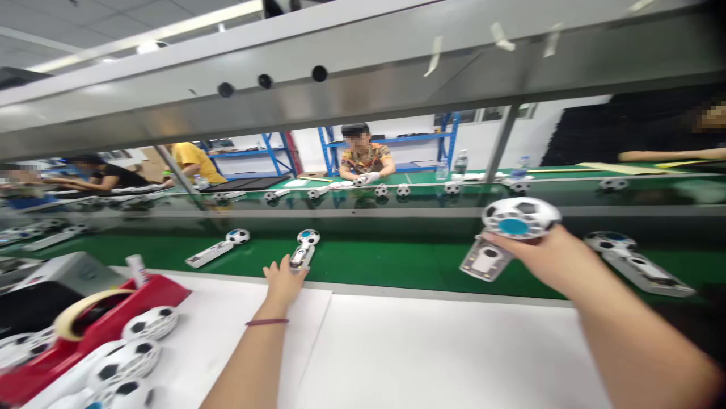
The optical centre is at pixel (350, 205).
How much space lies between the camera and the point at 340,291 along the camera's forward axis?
1.214 ft

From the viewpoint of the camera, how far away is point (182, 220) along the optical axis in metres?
1.436

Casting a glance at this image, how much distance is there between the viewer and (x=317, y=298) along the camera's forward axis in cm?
35.6

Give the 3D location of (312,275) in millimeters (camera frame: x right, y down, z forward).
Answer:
(-94, 228, 437)

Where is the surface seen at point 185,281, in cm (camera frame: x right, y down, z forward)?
(-40.8, 24.9, 43.7)

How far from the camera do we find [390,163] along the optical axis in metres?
1.224

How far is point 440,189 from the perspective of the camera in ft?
3.947

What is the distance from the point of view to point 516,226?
0.659 ft

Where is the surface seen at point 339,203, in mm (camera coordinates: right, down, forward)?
(-257, -56, 3975)

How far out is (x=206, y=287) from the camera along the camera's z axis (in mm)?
413

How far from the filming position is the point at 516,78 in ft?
2.354

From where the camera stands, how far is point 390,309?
0.317m
